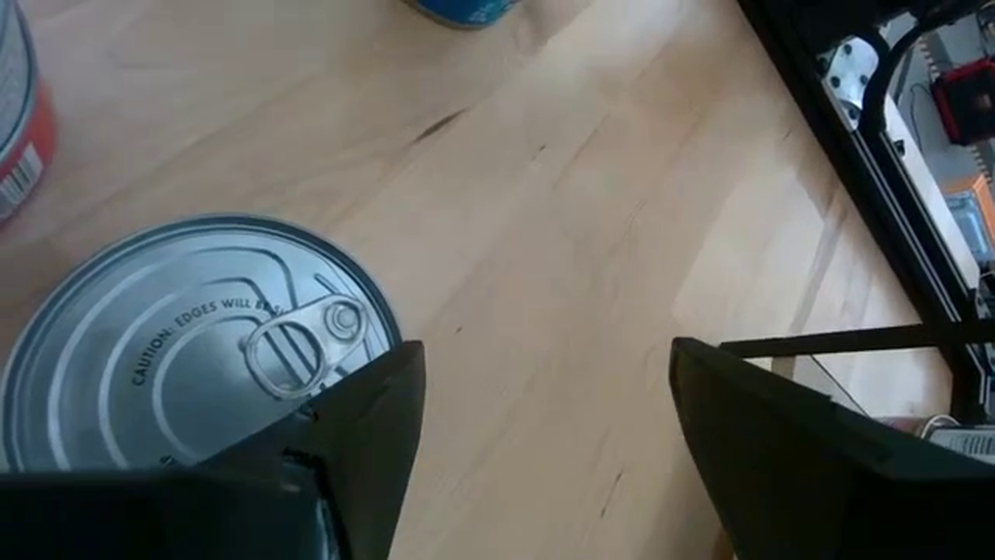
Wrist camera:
Moving the silver-lidded tin @ (219, 313) which way, left or right, would make it less off-centre in the picture?
Right.
To slide the red can @ (25, 126) away from the centre of the photo, which side of it should I push, right or left?
Right.
